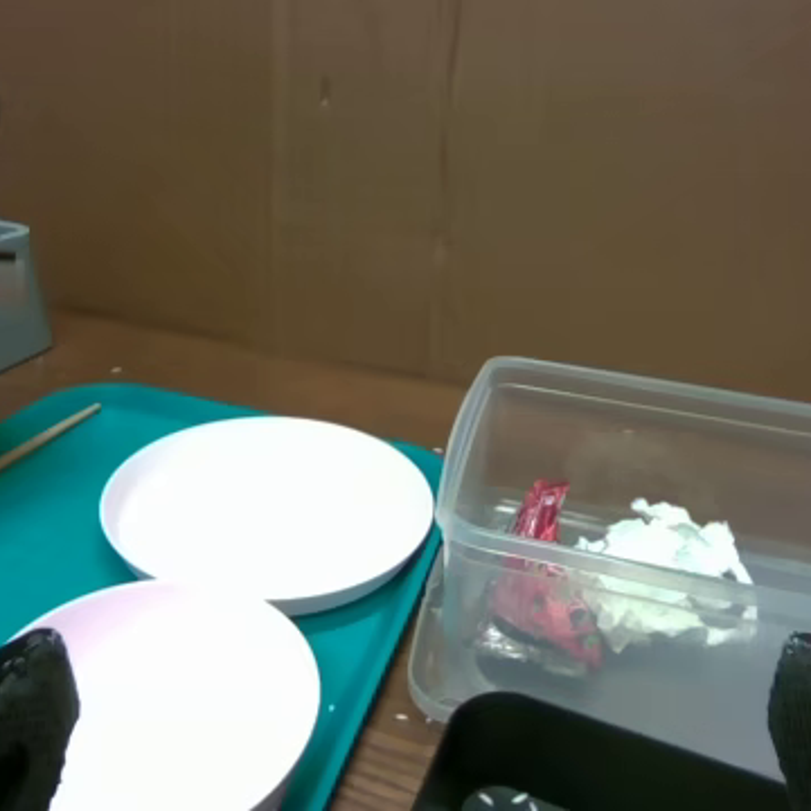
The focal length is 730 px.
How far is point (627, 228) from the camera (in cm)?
55.6
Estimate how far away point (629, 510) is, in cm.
44.5
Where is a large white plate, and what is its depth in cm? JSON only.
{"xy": [273, 505], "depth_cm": 43.7}
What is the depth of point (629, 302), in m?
0.578
